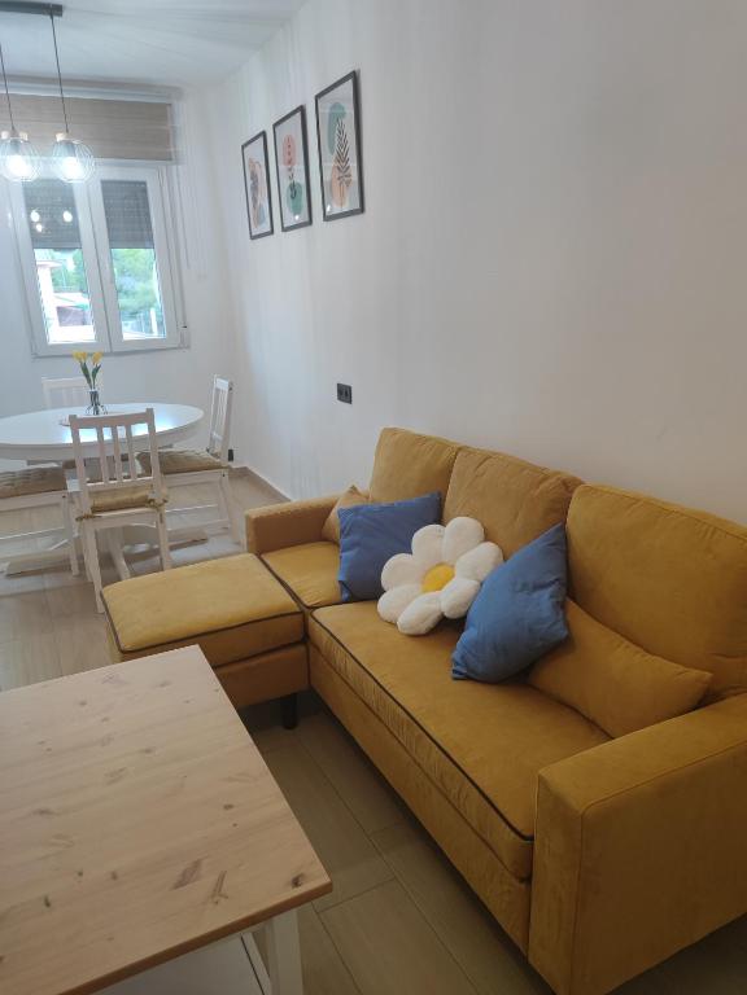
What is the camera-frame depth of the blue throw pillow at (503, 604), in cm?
174.3
